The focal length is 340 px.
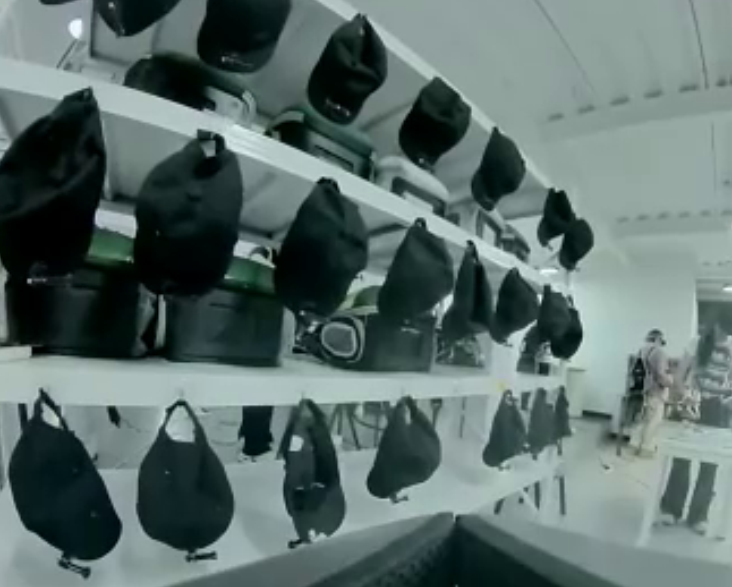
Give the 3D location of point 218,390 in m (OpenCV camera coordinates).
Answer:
(-0.245, 0.152, 0.545)

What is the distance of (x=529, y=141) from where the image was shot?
2.37 meters

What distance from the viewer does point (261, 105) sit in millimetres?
1093

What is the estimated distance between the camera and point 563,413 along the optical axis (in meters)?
1.27

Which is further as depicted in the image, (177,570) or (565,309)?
(565,309)

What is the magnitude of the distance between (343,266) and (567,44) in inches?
79.23

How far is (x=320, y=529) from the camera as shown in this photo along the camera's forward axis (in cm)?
54.7

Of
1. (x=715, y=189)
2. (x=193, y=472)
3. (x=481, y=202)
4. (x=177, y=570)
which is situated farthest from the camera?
(x=715, y=189)

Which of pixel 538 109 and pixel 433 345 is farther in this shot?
pixel 538 109

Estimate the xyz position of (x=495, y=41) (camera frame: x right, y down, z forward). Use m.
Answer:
(0.655, -1.477, 1.694)

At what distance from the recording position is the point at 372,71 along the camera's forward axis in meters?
0.67

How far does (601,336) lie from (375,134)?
4033mm

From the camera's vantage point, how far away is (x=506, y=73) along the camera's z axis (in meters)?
1.91

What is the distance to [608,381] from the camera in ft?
11.65

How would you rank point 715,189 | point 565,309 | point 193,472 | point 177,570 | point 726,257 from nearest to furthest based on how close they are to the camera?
point 193,472, point 177,570, point 565,309, point 715,189, point 726,257

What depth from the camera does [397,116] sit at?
1069 mm

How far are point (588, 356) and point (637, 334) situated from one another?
72.3 centimetres

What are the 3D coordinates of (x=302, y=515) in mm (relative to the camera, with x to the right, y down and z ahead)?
(-130, 390, 545)

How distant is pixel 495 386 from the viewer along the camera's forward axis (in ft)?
3.31

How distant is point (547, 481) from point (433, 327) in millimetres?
970

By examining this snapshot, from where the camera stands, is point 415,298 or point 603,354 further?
point 603,354

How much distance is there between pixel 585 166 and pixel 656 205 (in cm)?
105.3

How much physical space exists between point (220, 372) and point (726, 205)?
421.7 cm
